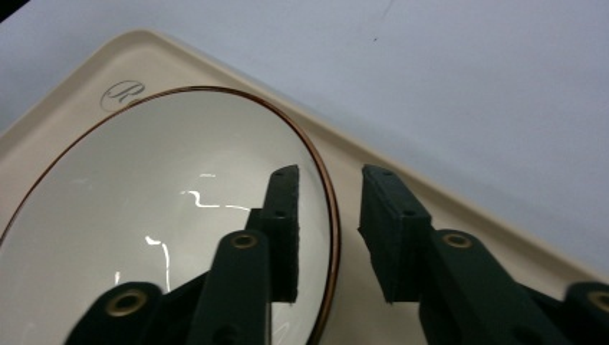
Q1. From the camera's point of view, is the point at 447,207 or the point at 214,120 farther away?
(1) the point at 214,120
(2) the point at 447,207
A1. 1

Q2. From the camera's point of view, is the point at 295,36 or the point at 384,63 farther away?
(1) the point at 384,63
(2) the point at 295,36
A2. 2

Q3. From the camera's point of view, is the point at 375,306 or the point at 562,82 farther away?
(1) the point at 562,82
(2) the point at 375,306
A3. 1

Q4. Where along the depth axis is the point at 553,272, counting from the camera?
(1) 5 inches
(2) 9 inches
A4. 1

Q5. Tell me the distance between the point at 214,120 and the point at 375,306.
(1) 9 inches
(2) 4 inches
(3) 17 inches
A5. 2

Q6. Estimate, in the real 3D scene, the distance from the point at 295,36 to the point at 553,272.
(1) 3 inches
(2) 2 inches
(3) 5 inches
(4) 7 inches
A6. 4

